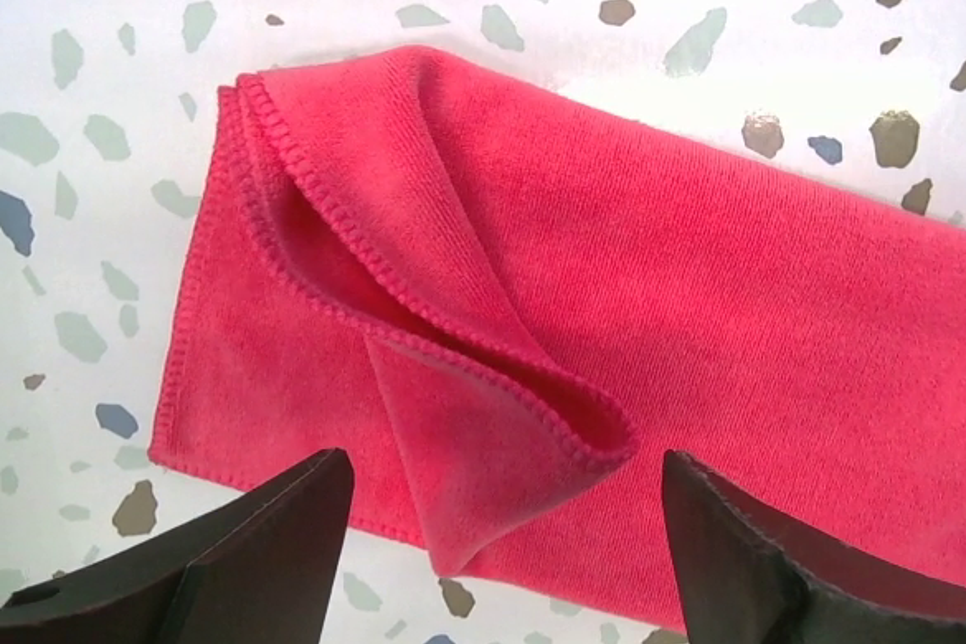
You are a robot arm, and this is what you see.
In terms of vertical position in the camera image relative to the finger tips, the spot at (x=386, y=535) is further down.
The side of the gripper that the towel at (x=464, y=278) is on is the left.
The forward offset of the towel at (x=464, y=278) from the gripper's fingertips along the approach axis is 5.6cm.
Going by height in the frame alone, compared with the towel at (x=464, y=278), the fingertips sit lower.
